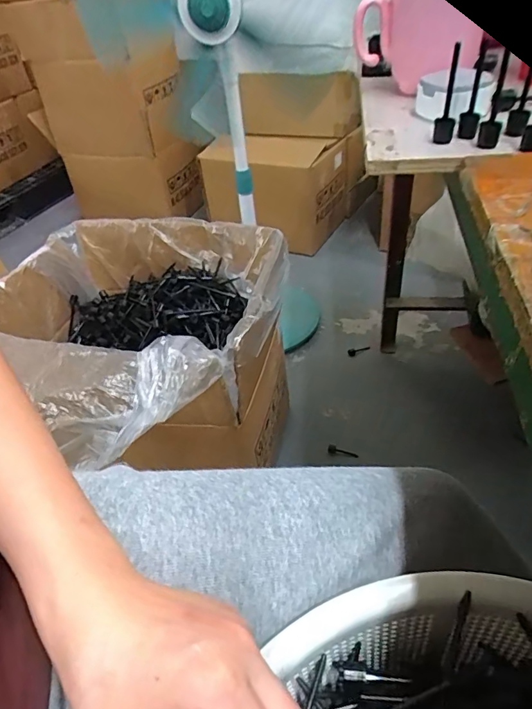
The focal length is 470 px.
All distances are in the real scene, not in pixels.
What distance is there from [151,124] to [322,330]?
897 mm

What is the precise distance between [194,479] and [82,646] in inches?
5.46

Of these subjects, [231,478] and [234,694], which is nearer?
[234,694]

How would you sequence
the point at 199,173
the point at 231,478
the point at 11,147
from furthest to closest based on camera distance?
the point at 11,147
the point at 199,173
the point at 231,478

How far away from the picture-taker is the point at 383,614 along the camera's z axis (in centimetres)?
28.5

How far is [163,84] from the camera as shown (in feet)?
4.921

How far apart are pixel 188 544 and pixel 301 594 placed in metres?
0.076

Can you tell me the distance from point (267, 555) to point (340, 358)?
94.9 centimetres

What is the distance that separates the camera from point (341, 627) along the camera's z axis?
280mm

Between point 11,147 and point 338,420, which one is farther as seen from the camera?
point 11,147

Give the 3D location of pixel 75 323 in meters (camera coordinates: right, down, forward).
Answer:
(-0.387, -0.062, 0.948)

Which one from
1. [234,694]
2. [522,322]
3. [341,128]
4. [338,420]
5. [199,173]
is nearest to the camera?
[234,694]

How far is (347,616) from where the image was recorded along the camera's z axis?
28.2cm

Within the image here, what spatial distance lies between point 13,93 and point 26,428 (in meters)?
2.308

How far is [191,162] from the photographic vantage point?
1616 millimetres

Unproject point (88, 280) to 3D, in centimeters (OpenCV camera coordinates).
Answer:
(-36.9, -15.3, 96.8)

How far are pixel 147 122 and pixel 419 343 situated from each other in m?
1.119

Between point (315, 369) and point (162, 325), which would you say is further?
point (315, 369)

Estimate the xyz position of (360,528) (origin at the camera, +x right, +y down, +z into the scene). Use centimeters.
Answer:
(6.4, 11.8, 31.6)

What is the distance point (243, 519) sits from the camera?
297 mm

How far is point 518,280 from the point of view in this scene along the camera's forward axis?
0.219m

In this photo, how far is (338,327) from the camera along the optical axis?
1289 millimetres

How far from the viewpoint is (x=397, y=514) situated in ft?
1.078
